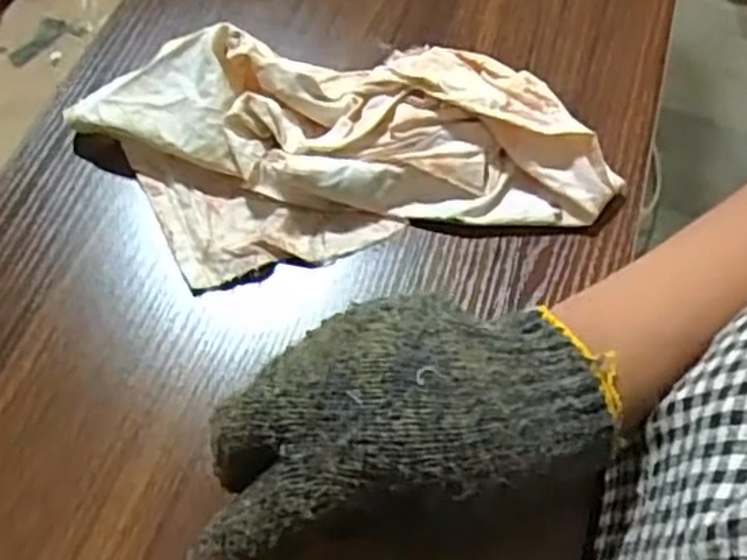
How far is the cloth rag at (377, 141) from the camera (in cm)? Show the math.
Endpoints: (91, 162), (547, 84)
Physical size ≈ 23.7 cm
Size in pixels = √((547 − 91)² + (162 − 84)²) = 463 px
Focal length ≈ 810 px
Distance from the camera = focal length × physical size ÷ size in pixels = 810 × 23.7 ÷ 463 = 41.5 cm
